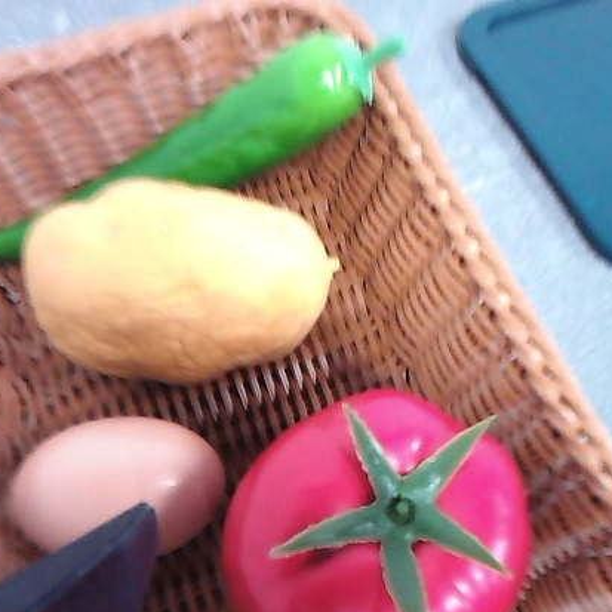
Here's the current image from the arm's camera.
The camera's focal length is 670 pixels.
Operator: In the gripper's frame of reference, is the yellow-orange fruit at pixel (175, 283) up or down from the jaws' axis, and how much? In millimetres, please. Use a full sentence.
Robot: For the arm to point straight at the yellow-orange fruit at pixel (175, 283), its up/down shift in the tool frame is 21 millimetres up.
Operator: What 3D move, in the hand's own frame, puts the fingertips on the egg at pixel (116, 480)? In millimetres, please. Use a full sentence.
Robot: The hand-frame displacement from the fingertips to the egg at pixel (116, 480) is 80 millimetres left, 31 millimetres down and 65 millimetres forward.
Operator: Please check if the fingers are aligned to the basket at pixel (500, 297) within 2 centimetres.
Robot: No
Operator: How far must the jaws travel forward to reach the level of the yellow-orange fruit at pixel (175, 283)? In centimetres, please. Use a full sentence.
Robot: The forward distance from the fingertips along the gripper's pointing direction to the yellow-orange fruit at pixel (175, 283) is 9 centimetres.
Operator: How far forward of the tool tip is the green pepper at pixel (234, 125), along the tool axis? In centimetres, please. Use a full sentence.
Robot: To be level with the green pepper at pixel (234, 125), the gripper must still advance 15 centimetres.
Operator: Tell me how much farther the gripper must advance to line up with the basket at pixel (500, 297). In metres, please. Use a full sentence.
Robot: The approach depth from the fingertips to the basket at pixel (500, 297) is about 0.10 metres.
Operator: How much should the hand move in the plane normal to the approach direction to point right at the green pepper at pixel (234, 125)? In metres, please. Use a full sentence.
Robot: The alignment correction needed for the green pepper at pixel (234, 125) in the gripper's frame is 0.06 metres left and 0.06 metres up.
